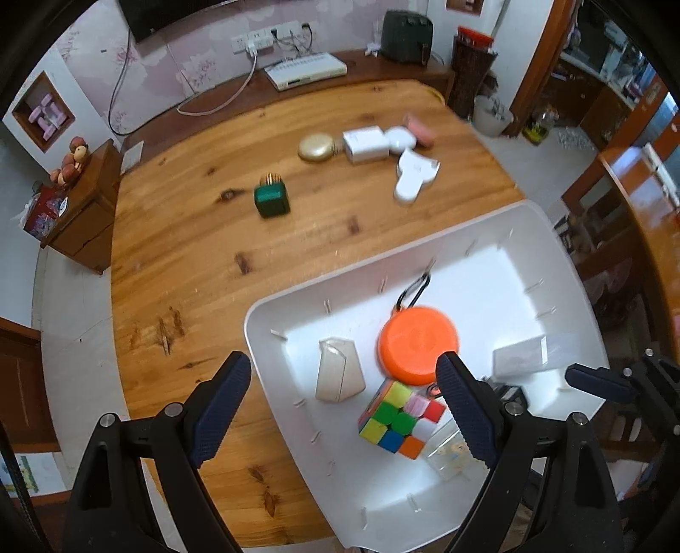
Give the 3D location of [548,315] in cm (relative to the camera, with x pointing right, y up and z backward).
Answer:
(24.8, -3.7, -23.9)

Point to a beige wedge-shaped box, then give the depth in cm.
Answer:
(337, 374), 22.5 cm

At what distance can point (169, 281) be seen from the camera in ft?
0.927

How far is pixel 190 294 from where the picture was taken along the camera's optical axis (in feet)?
0.909

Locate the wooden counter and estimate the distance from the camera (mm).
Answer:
(191, 264), 289 mm

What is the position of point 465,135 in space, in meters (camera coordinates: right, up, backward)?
(0.214, 0.259, -0.362)

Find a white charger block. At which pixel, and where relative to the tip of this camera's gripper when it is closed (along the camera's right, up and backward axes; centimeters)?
[365, 144], offset (3.2, 22.1, -18.0)

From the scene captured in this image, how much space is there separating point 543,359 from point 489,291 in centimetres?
11.9

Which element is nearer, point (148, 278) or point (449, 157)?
point (148, 278)

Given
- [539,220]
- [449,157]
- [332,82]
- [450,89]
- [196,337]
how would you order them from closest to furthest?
[539,220]
[196,337]
[449,157]
[332,82]
[450,89]

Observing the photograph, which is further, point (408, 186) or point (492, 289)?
point (408, 186)

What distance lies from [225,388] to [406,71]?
1.367m

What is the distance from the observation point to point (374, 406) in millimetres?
201

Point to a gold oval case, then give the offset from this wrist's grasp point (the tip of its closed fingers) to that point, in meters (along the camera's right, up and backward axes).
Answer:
(318, 146), offset (-0.032, 0.224, -0.194)

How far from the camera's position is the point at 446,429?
0.736 ft

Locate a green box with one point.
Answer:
[272,197]

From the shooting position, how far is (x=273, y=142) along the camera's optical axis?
352 millimetres

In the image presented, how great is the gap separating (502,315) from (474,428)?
0.238 m

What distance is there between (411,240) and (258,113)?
356 mm

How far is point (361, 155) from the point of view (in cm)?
31.7

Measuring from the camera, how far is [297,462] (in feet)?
0.485

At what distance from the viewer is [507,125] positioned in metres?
1.097
